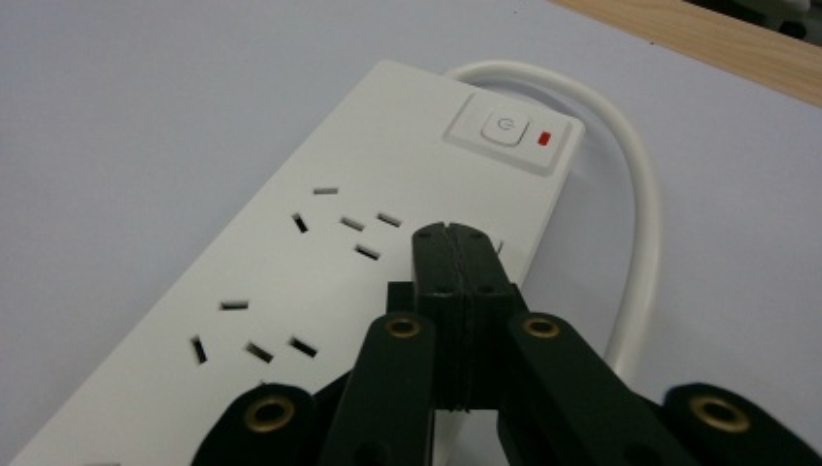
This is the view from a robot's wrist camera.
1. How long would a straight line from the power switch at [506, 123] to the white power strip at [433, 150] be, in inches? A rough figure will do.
They're about 1 inch apart.
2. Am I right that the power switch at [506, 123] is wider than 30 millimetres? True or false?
False
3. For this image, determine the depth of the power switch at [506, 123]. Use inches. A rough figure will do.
Its depth is about 6 inches.
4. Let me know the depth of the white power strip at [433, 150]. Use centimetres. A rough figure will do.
Its depth is about 14 centimetres.
